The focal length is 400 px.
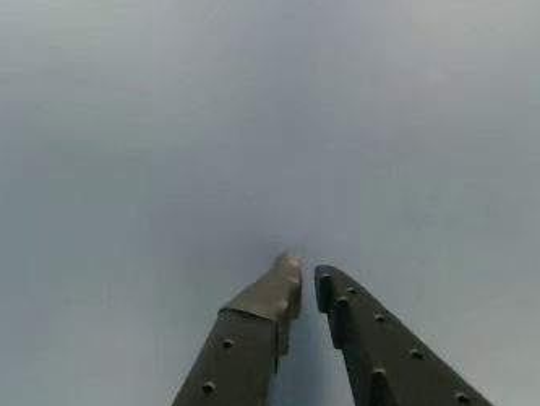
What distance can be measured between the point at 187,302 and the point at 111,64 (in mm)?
95

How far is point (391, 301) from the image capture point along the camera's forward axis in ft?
0.461

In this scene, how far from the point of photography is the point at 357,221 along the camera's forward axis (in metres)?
0.143

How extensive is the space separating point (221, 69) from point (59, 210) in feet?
0.262

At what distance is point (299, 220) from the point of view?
0.470 ft

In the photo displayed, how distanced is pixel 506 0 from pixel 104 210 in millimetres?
173

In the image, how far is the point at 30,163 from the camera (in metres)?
0.144

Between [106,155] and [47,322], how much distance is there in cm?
6.1

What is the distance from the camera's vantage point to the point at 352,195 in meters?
0.144

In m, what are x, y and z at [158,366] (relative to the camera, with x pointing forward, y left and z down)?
(0.138, 0.037, 0.053)

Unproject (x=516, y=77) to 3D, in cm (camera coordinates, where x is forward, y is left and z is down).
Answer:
(15.0, -9.1, -4.7)

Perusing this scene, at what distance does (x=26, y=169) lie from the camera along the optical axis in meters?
0.144

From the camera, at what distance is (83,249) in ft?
0.463

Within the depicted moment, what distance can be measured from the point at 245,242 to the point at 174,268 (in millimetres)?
26

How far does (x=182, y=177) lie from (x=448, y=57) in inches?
4.33

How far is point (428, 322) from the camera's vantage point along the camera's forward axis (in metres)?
0.140

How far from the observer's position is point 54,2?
0.495ft

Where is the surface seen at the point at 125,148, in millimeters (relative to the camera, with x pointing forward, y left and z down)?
(145, 54, -20)
